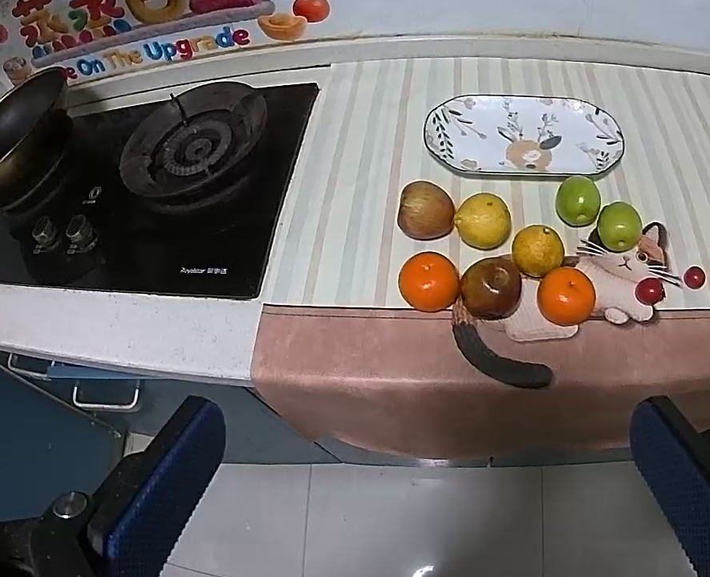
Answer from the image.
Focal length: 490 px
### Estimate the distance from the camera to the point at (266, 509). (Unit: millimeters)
Somewhere near 1212mm.

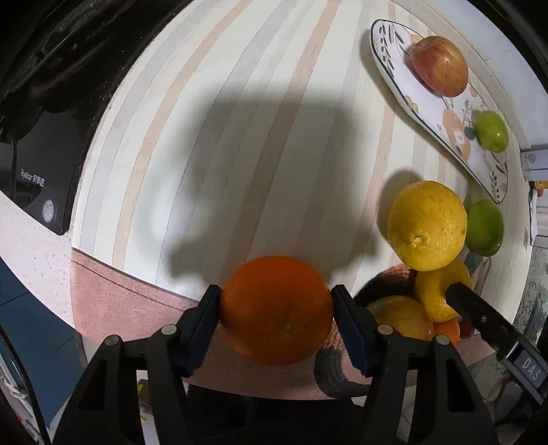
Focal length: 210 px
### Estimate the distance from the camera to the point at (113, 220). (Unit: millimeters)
Somewhere near 119mm.

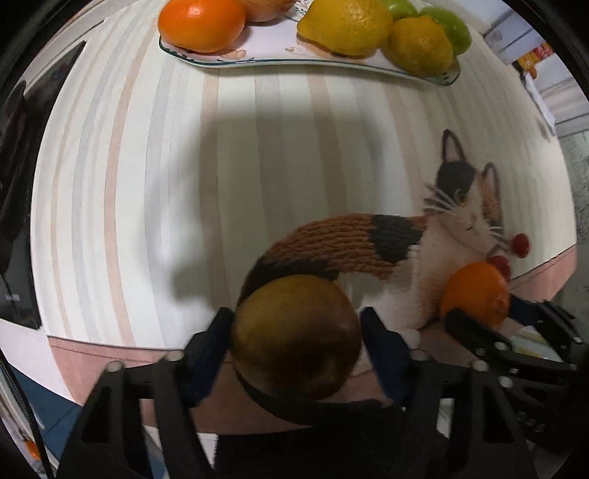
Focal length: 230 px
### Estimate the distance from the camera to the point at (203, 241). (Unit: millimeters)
Somewhere near 131mm.

